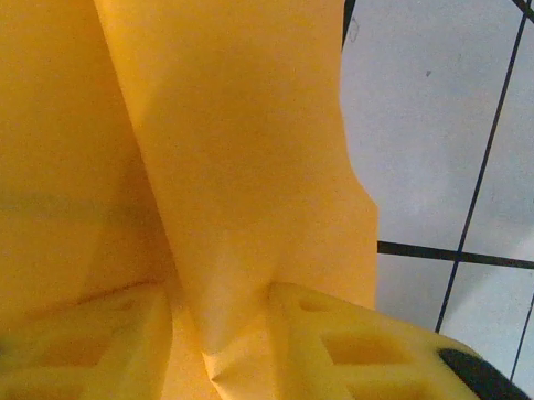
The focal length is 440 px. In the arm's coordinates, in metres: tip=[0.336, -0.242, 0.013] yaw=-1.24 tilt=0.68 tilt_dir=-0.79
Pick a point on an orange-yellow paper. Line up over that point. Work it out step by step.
Orange-yellow paper: at (12, 196)
Where the gripper would land: (213, 301)
Error right in the image ≈ -0.036 m
Error up in the image ≈ 0.029 m
Image right, in the arm's axes = (cos(yaw), sin(yaw)) = (cos(-1.24), sin(-1.24)) = (0.325, -0.946)
Image up, in the arm's axes = (-sin(yaw), cos(yaw)) = (0.946, 0.325)
Move = error right × image right + error up × image up = -0.036 × (0.325, -0.946) + 0.029 × (0.946, 0.325) = (0.016, 0.043) m
Target = tip + move = (0.336, -0.242) + (0.016, 0.043) = (0.352, -0.199) m
Length of the move = √(0.016² + 0.043²) = 0.046 m
Lined up before moving (within 0.02 m)? 0.046 ≥ 0.02, so no
